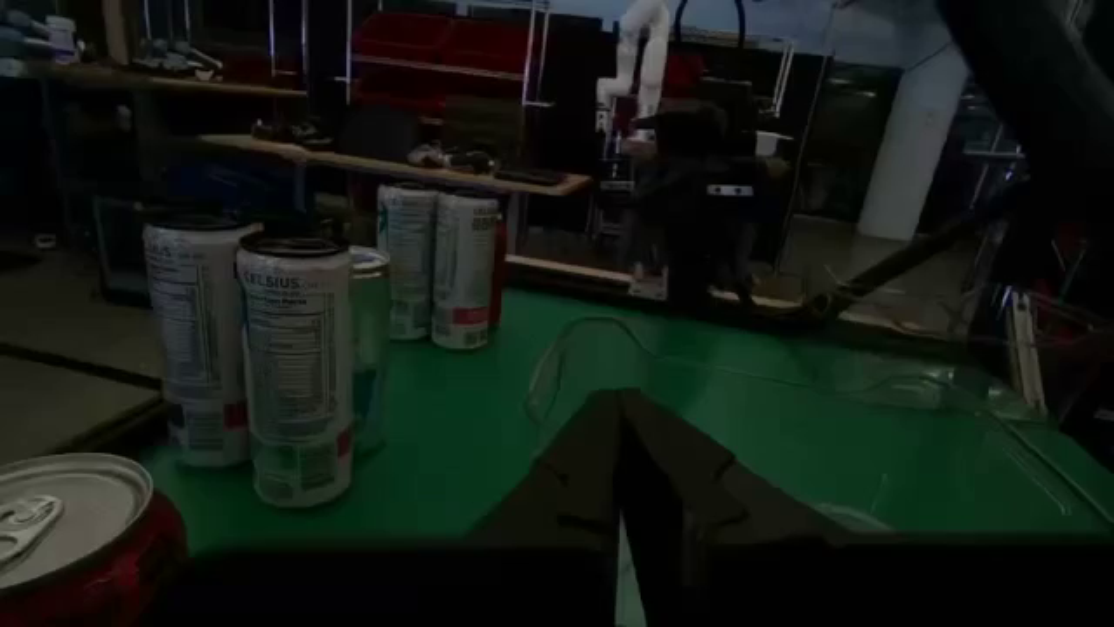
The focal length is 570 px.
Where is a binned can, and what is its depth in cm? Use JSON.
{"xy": [296, 269], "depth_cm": 28.1}
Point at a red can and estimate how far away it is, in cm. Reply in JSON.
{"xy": [91, 528], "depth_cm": 15.2}
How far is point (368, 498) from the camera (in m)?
0.351
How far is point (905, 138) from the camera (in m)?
4.497
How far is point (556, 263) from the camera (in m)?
0.882
